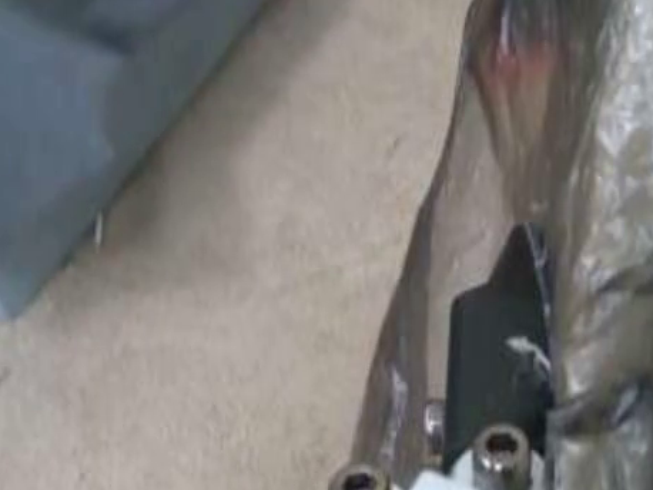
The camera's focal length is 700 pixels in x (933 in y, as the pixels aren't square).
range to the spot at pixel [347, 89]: 65.9 cm
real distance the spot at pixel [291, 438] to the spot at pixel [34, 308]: 21.7 cm
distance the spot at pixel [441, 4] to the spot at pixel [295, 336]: 32.5 cm
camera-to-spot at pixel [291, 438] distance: 49.1 cm
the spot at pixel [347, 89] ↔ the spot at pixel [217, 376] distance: 24.5 cm
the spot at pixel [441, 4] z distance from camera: 70.7 cm
